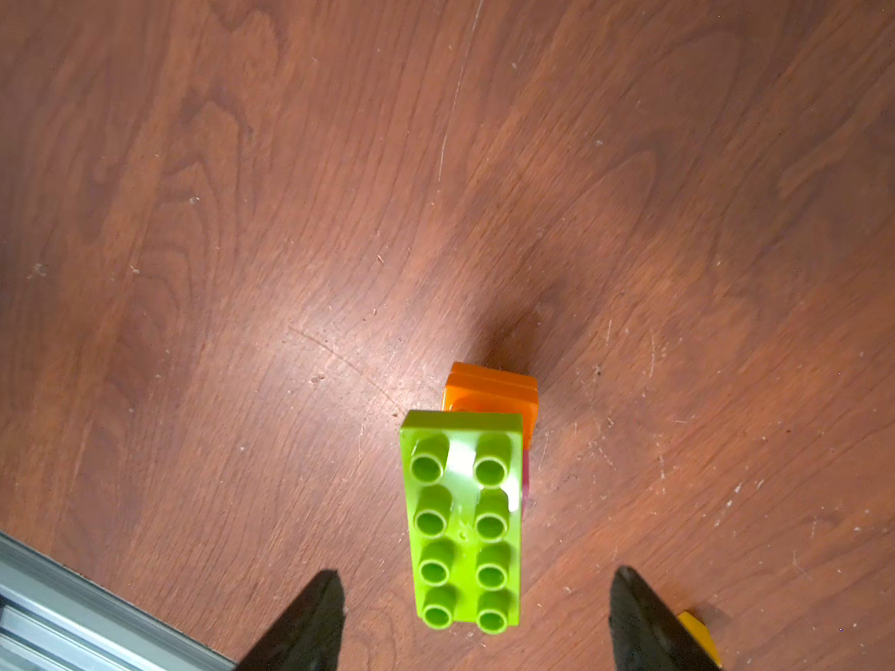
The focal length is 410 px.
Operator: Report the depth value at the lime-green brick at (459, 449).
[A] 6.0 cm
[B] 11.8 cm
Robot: [B] 11.8 cm
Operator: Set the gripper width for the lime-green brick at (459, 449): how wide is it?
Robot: 3.4 cm.
